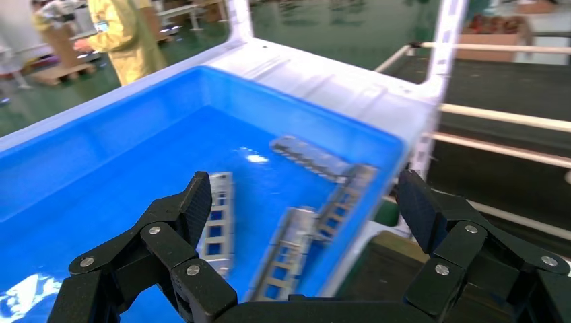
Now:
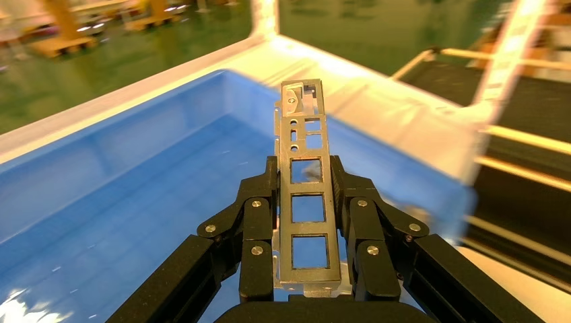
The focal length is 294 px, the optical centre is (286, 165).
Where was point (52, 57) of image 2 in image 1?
[53, 85]
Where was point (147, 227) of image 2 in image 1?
[134, 198]
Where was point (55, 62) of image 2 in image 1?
[57, 90]
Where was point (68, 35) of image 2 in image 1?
[68, 63]
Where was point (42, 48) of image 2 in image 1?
[44, 78]
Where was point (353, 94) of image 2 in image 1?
[321, 82]
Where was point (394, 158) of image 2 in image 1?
[344, 123]
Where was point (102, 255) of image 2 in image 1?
[96, 221]
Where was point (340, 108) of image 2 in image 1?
[309, 93]
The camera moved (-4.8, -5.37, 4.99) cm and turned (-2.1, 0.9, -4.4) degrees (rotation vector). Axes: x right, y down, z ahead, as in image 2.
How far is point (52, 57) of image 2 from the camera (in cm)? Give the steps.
In image 1: (53, 85)
Lens distortion: small
Corrected for the turn = (53, 85) rotated by (2.1, -0.9, 4.4) degrees = (50, 54)
Disparity in y = 54 - 57 = -3 px, too small to triangulate
Estimated depth ≈ 315.1 cm
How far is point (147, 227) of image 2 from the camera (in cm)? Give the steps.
In image 1: (134, 198)
Lens distortion: small
Corrected for the turn = (134, 198) rotated by (2.1, -0.9, 4.4) degrees = (127, 175)
Disparity in y = 175 - 227 = -52 px
Pixels from centre = 175 - 165 = 10 px
Depth = (focal length * move down - pixels from centre * move ahead) / disparity = (294 * (-5.37) - 10 * 4.99) / (-52) = (-1578.78 - 49.9) / (-52) = -1628.68 / (-52) = 31.3 cm
